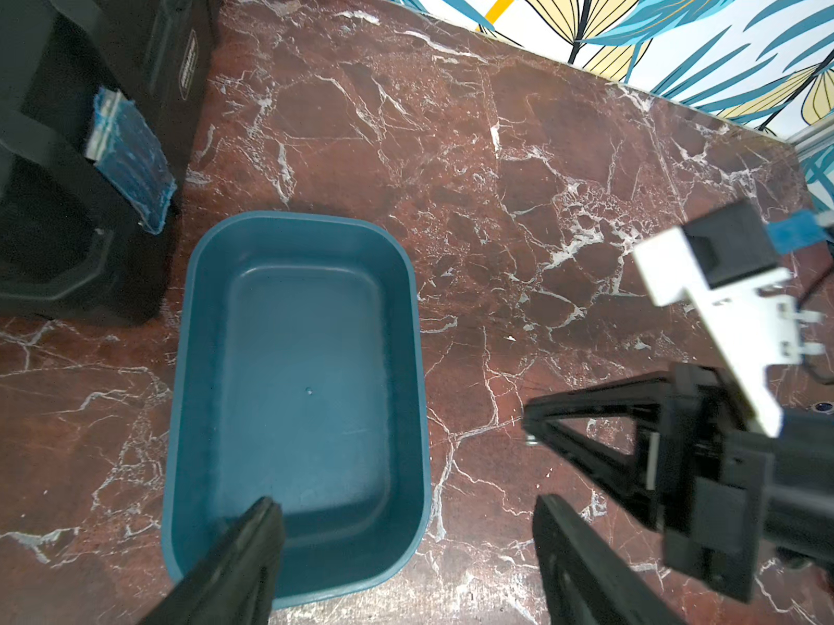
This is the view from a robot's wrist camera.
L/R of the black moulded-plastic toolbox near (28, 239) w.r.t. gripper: left
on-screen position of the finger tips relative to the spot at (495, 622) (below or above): above
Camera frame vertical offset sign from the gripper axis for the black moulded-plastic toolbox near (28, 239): up
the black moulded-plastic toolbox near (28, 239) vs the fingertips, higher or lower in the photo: higher
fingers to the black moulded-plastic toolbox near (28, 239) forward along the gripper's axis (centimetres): 8.7
